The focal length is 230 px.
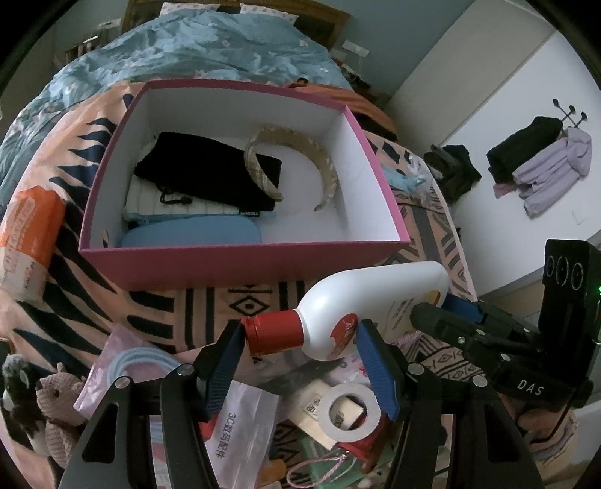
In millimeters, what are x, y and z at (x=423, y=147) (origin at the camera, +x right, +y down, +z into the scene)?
(1006, -975, 1546)

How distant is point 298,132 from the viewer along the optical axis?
0.324m

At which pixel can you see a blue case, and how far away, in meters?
[195,233], 0.209 meters

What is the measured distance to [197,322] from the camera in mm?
214

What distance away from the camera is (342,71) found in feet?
4.677

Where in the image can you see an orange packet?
(30, 233)

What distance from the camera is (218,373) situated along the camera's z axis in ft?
0.251

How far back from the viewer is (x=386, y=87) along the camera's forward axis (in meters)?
1.619

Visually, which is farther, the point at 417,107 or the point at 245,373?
the point at 417,107

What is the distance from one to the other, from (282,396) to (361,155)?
0.964ft

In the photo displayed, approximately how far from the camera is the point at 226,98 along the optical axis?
23.9cm

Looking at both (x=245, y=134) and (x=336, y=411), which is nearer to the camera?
(x=336, y=411)

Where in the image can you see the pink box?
(244, 263)

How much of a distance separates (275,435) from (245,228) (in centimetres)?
22.4

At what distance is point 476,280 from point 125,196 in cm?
173.2

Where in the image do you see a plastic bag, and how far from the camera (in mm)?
(244, 421), 154 mm

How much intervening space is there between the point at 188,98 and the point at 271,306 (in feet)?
0.951

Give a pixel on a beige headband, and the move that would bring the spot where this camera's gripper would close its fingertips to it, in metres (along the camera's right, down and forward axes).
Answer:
(299, 146), offset (-0.005, -0.228, 0.213)

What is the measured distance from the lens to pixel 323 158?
0.338 m

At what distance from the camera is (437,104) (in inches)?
51.94

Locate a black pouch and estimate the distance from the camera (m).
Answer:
(210, 169), 0.246 m

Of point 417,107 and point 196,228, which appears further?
point 417,107

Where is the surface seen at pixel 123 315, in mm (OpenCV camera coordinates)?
(-183, 51, 181)
